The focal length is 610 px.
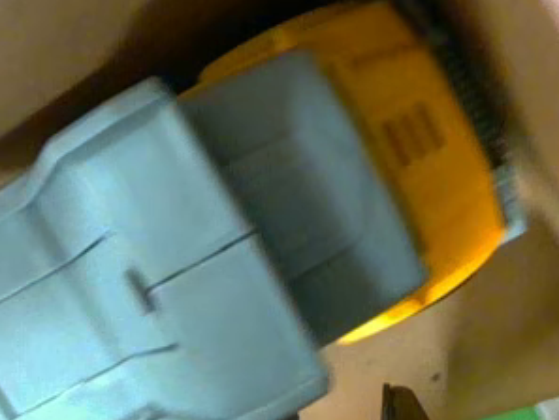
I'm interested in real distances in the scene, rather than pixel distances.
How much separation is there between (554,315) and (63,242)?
11.5cm

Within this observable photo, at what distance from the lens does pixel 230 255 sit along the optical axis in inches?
3.22

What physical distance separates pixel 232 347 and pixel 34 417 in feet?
0.129

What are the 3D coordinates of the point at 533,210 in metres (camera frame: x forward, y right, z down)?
(0.142, 0.061, 0.000)

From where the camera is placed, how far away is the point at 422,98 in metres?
0.103

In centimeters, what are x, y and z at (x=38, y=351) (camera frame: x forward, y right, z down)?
(9.7, -3.7, 2.2)

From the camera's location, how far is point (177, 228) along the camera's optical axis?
8.3 centimetres

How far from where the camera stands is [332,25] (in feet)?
0.337

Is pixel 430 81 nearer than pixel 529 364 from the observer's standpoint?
Yes

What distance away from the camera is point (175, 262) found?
0.273 feet

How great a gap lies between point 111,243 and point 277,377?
0.095 ft

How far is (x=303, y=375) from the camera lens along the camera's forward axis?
0.082 meters

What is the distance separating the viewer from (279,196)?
0.088 m

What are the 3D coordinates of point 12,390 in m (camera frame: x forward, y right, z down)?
(0.100, -0.042, 0.029)

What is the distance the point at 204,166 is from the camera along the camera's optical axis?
82mm

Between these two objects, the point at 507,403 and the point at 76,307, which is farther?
the point at 507,403

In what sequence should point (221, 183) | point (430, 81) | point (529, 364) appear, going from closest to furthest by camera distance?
point (221, 183), point (430, 81), point (529, 364)

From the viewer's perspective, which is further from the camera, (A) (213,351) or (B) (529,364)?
(B) (529,364)

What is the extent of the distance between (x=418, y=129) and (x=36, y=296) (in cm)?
6.6

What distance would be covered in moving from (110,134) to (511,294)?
108 mm

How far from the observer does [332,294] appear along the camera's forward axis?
88 mm

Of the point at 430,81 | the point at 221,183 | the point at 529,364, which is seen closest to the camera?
the point at 221,183
